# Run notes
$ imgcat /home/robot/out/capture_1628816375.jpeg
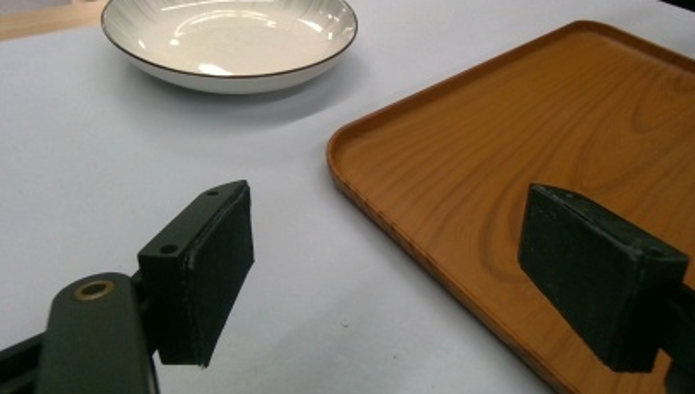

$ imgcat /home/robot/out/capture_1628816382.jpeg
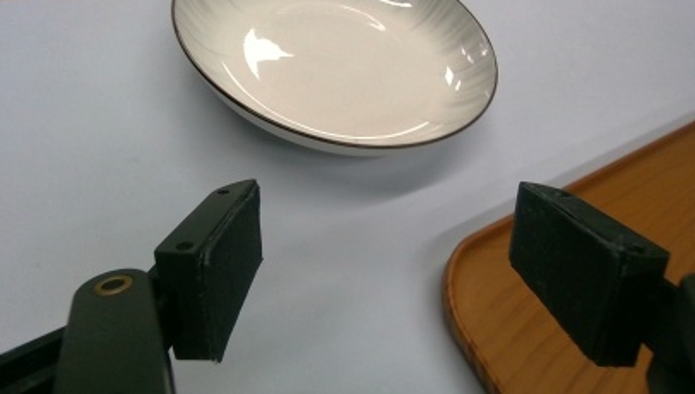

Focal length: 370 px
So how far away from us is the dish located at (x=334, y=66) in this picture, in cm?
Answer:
22.9 cm.
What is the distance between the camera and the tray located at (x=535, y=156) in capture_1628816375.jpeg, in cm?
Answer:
24.7 cm.
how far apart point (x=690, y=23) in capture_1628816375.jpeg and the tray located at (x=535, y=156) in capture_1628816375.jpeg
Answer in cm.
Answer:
40.2 cm.
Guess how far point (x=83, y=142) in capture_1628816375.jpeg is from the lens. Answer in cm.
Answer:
21.6 cm.
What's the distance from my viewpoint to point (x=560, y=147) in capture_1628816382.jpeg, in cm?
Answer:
24.0 cm.
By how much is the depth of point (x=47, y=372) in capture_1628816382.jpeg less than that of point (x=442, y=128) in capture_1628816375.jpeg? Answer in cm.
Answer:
19.7 cm.
